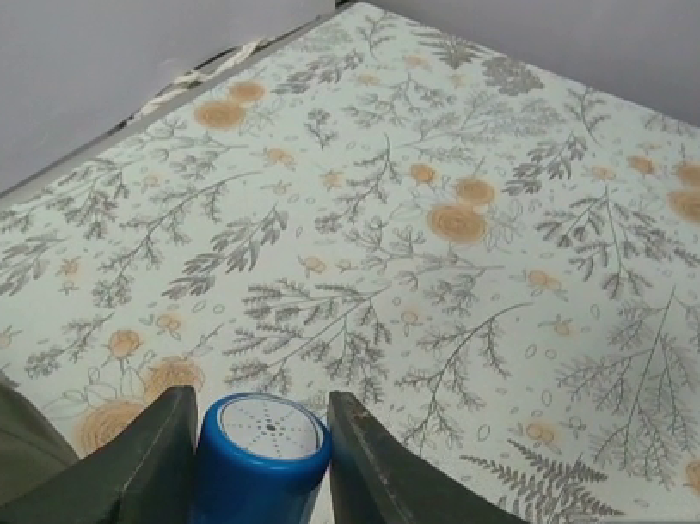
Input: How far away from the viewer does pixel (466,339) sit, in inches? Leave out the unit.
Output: 15.5
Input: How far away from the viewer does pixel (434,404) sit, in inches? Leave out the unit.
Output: 14.0
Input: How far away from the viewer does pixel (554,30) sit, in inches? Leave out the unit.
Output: 26.2
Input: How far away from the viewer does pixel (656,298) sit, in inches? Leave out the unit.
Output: 17.3
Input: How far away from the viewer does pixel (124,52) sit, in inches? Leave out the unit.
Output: 20.2
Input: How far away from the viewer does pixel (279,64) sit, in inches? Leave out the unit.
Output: 23.4
